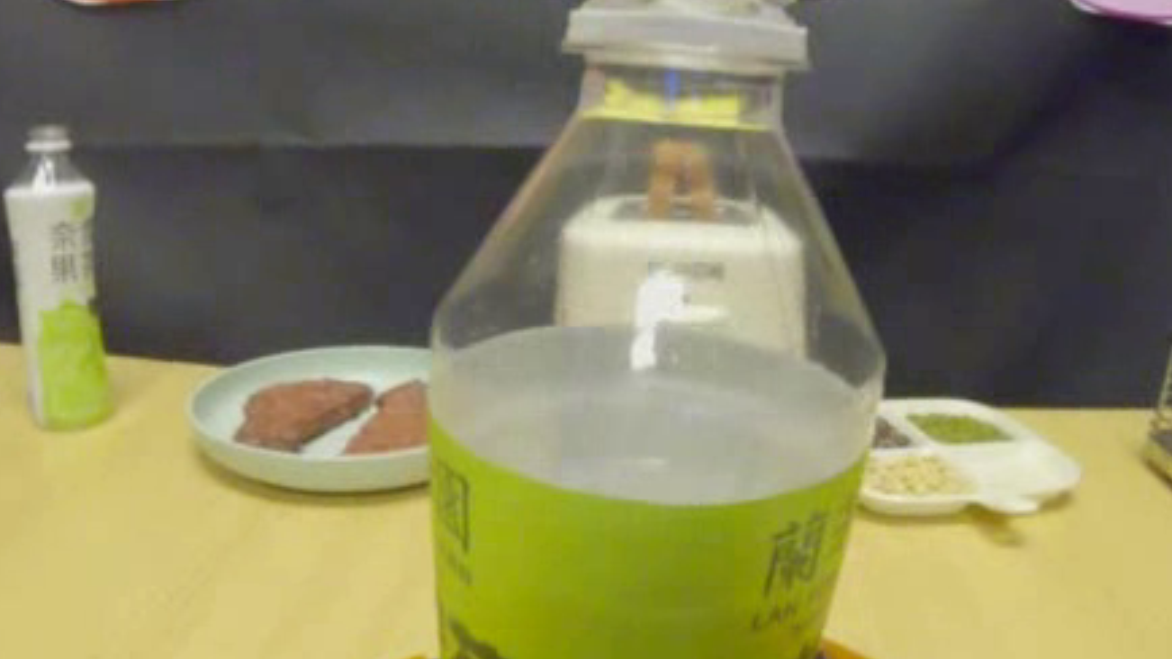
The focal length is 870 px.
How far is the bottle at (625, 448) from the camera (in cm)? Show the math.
Real size ≈ 5.5 cm
Edges: (430, 448), (865, 448)
Size in the image = 865 - 430 = 435 px
Distance = focal length · real size / size in the image = 870 · 5.5 / 435 = 11.0 cm
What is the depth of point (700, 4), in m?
0.10
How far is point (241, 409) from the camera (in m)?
0.50
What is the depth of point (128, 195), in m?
0.67
